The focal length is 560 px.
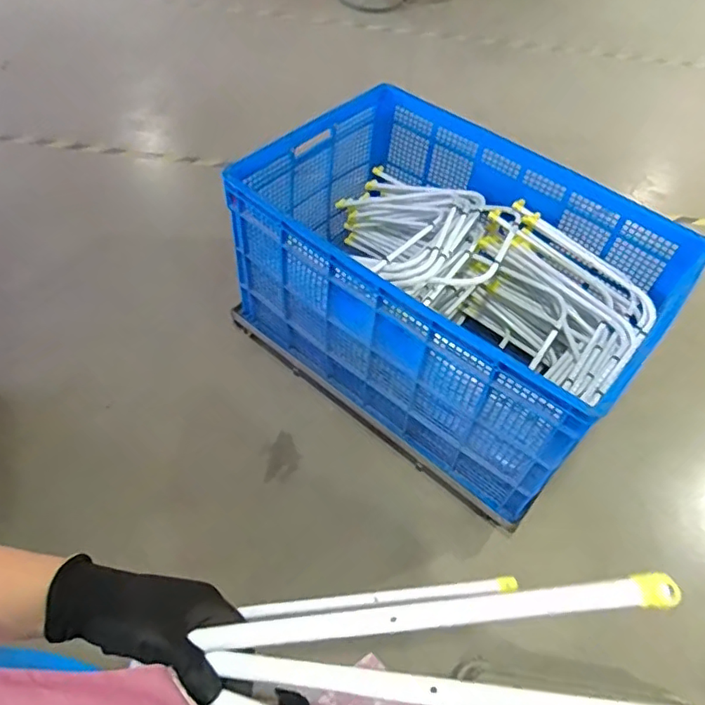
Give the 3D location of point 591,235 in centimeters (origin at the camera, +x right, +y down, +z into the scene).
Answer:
(68.4, -33.5, 158.8)

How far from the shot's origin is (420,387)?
4.563 ft

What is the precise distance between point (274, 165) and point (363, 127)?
378 millimetres

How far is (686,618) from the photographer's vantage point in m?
1.603

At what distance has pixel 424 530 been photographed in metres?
2.060

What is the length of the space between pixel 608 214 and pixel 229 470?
136.3 centimetres

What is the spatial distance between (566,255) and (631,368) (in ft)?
2.020

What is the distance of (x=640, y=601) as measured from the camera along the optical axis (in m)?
0.410

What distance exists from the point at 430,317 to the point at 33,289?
169.1 cm

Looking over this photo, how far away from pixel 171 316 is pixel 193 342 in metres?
0.137

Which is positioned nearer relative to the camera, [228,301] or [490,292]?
[490,292]

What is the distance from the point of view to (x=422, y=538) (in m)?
2.058

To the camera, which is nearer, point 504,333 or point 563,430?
point 563,430

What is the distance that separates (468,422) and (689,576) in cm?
88.8

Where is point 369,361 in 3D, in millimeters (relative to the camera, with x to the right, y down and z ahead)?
(44, 25, 1507)

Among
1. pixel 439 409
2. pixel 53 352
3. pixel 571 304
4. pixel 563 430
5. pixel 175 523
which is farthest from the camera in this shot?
pixel 53 352

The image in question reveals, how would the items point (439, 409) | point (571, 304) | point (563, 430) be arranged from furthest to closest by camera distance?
point (571, 304), point (439, 409), point (563, 430)

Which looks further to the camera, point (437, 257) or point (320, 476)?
point (320, 476)

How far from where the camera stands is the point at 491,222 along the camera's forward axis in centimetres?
172.6

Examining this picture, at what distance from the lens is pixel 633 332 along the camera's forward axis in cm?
149.4

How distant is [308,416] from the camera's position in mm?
1805

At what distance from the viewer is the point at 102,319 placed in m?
2.174

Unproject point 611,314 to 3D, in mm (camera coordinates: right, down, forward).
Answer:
(708, -103, 1522)
